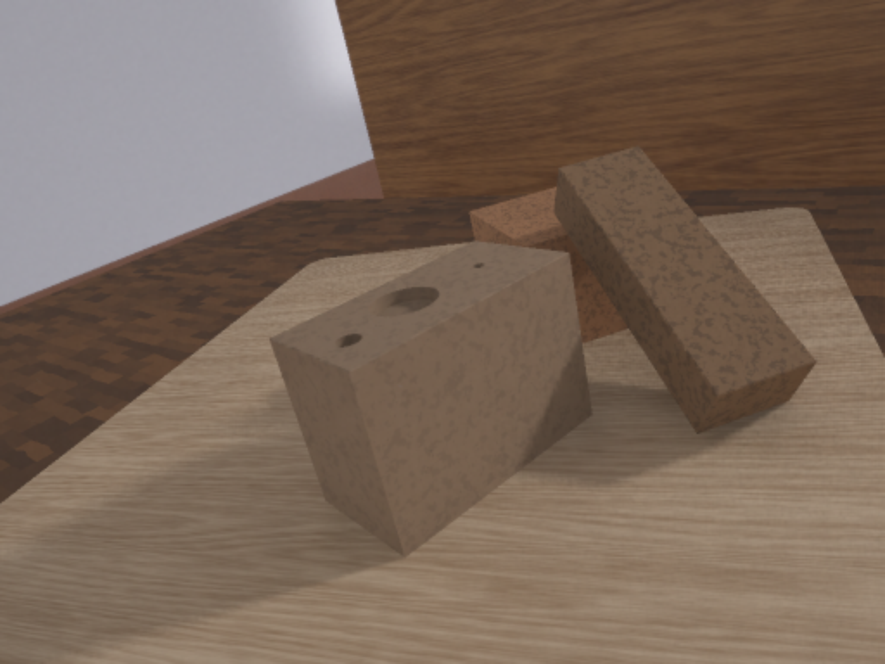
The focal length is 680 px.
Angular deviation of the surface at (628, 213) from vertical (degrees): 59
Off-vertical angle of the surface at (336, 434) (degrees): 0
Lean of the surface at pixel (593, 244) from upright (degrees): 0
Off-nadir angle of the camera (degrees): 67
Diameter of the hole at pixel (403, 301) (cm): 3
